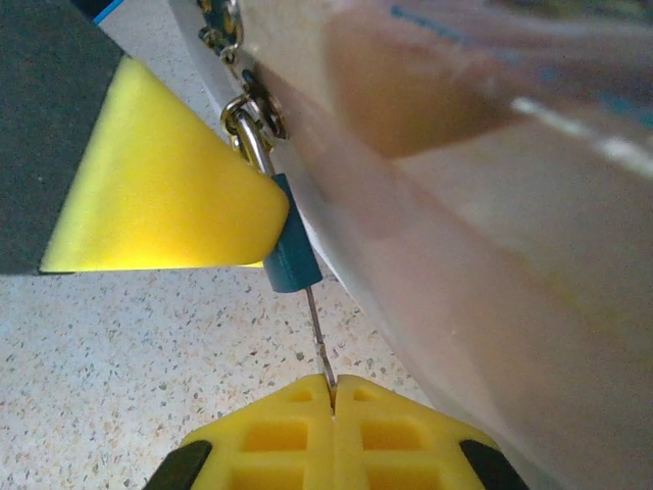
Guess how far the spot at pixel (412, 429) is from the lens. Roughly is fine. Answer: 0.07 m
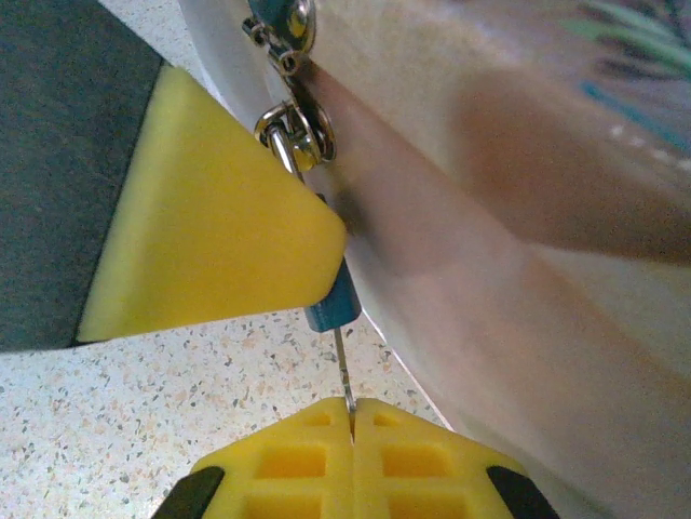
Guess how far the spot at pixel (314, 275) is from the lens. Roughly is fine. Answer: 0.08 m
